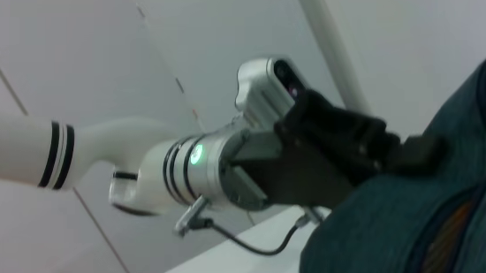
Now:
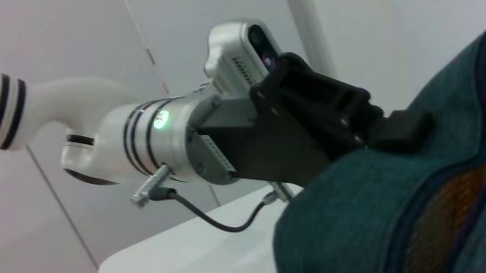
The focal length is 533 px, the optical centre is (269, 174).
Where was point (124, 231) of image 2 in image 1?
[163, 255]
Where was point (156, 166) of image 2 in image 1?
[194, 197]
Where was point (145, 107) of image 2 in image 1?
[182, 143]
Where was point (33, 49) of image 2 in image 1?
[69, 86]
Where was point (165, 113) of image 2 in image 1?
[200, 148]
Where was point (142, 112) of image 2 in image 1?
[179, 148]
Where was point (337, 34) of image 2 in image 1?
[359, 51]
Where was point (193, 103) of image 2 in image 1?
[224, 138]
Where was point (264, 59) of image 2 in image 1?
[291, 90]
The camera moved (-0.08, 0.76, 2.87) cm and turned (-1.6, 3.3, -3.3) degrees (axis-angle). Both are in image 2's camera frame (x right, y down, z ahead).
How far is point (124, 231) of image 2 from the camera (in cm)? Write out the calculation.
In image 1: (163, 255)
Lens distortion: small
Corrected for the turn = (163, 255) rotated by (1.6, -3.3, 3.3) degrees = (127, 234)
Disparity in x = 127 - 124 = 3 px, too small to triangulate
Depth by eye ≈ 152.0 cm
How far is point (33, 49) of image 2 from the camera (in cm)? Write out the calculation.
In image 1: (69, 86)
Lens distortion: small
Corrected for the turn = (69, 86) rotated by (1.6, -3.3, 3.3) degrees = (38, 56)
Disparity in y = 56 - 49 = 7 px, too small to triangulate
Depth by eye ≈ 135.7 cm
